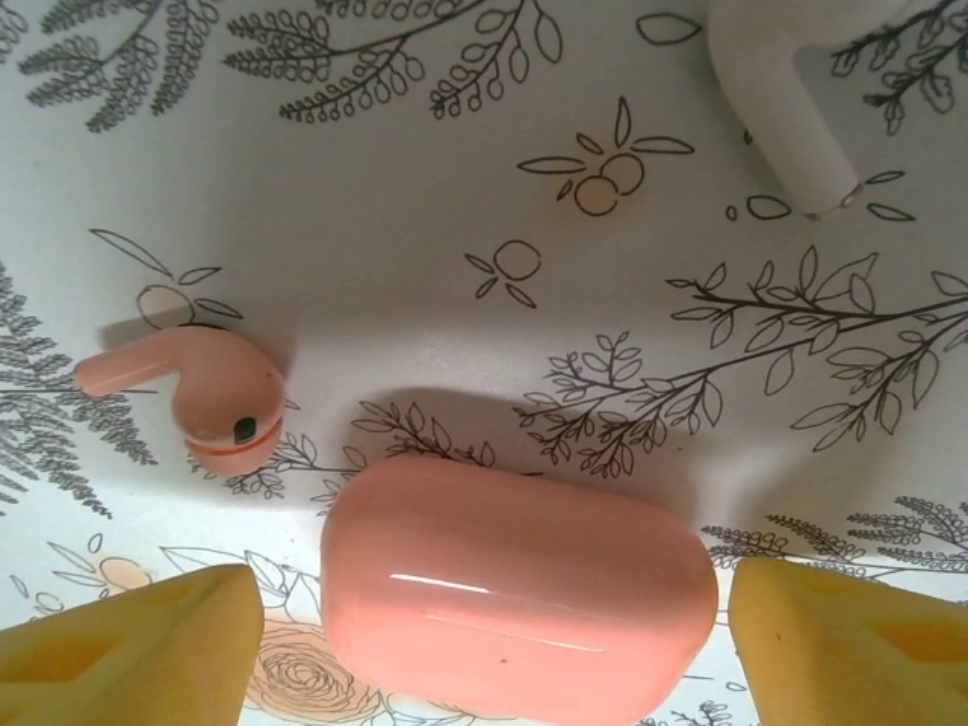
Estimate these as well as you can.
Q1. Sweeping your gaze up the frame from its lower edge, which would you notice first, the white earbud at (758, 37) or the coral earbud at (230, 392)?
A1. The coral earbud.

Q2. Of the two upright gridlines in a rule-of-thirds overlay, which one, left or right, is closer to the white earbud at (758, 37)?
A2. Right.

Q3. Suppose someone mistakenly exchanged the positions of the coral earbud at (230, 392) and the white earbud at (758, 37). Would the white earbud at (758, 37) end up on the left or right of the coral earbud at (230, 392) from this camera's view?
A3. Left.

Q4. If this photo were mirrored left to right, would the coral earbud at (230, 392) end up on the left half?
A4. No.

